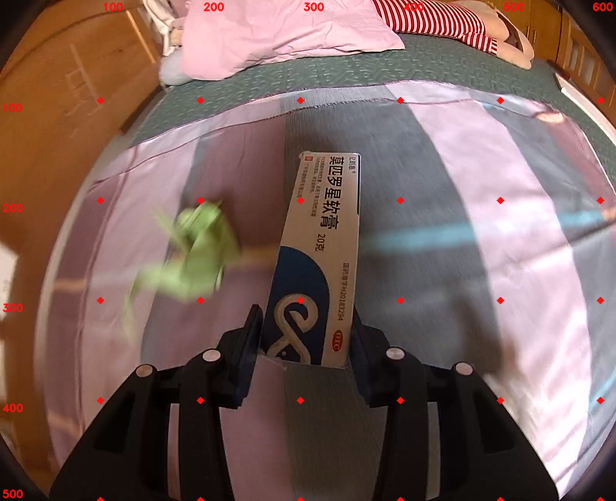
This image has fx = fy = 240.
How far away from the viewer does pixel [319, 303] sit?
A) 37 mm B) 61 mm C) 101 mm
C) 101 mm
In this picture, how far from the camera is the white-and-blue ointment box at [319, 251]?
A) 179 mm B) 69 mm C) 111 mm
C) 111 mm
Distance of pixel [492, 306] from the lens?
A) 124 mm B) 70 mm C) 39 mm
A) 124 mm
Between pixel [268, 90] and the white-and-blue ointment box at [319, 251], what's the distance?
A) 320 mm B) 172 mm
A) 320 mm
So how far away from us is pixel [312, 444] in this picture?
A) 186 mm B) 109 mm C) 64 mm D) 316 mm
B) 109 mm
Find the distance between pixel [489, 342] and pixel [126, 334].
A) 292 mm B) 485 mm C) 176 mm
A) 292 mm
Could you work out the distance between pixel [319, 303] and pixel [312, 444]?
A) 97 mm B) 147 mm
A) 97 mm
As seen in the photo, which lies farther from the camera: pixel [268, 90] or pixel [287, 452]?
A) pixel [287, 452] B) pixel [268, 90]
B) pixel [268, 90]
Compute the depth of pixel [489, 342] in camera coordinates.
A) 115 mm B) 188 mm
A) 115 mm
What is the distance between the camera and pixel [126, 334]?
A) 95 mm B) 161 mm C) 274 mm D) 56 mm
B) 161 mm
